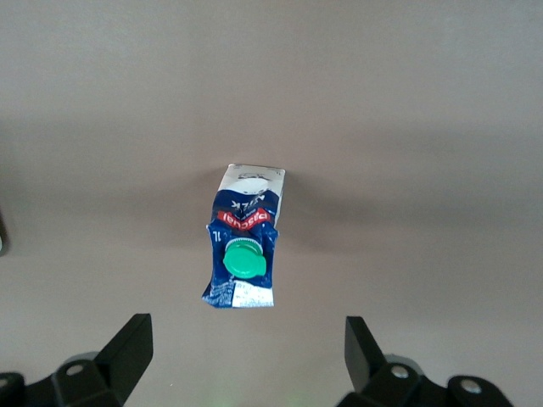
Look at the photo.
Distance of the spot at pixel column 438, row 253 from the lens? 47.9cm
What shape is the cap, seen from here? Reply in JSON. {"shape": "round"}
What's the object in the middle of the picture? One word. Carton
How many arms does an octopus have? An octopus has eight arms.
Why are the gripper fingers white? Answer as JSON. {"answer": "The gripper fingers aren't white; they're black."}
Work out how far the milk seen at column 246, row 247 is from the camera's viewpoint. 26.6cm
